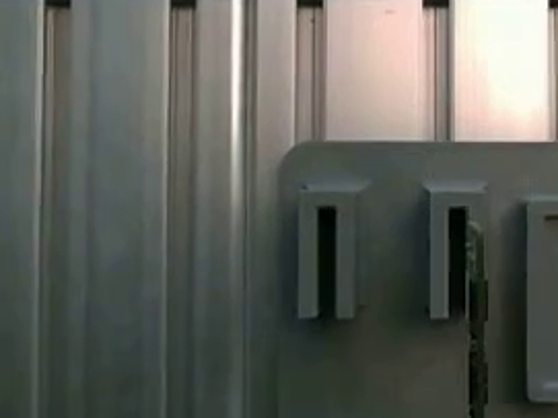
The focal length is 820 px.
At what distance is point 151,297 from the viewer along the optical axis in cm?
26.3

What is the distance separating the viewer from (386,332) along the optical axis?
0.246 metres

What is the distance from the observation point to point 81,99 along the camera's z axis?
0.872 feet

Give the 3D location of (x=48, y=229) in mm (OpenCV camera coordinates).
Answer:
(-70, 6, 268)

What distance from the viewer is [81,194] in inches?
10.47

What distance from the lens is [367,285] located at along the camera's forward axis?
0.246 meters

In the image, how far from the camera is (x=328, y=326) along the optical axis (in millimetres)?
249

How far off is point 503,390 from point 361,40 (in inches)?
4.52

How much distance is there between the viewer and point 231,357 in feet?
0.850

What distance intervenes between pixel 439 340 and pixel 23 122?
0.145 meters

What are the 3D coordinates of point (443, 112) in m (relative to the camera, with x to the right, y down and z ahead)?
(0.051, -0.030, 0.250)

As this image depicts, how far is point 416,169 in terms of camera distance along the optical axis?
0.796ft

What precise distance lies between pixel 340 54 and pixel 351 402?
10.6cm

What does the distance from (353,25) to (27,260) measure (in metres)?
0.124

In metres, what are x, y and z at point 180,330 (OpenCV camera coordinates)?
(-0.029, 0.037, 0.262)

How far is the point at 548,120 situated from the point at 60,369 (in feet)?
0.552

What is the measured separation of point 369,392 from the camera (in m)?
0.247

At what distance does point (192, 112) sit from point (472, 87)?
87 mm
